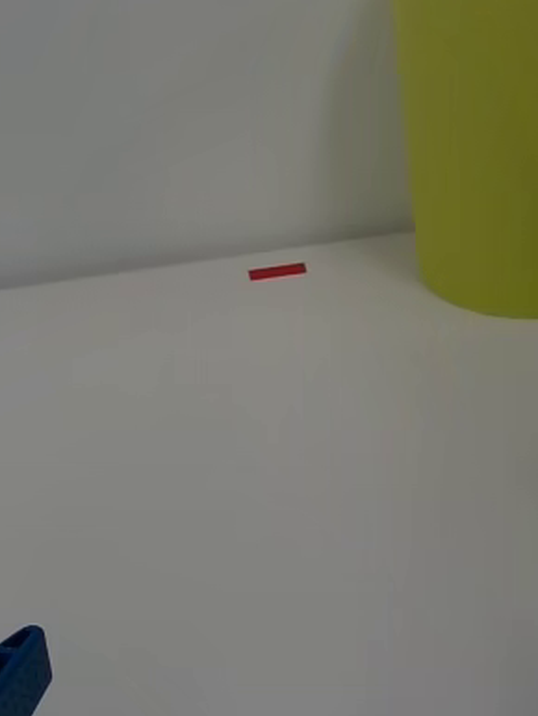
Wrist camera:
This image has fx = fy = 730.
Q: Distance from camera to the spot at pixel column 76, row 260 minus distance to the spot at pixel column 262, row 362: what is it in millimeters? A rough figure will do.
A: 147
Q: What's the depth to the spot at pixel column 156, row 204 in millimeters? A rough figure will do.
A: 616
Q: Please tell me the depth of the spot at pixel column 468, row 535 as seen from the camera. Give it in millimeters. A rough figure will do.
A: 336
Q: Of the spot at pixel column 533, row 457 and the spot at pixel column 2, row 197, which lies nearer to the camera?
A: spot at pixel column 533, row 457
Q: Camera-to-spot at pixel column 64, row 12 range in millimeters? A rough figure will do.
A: 540
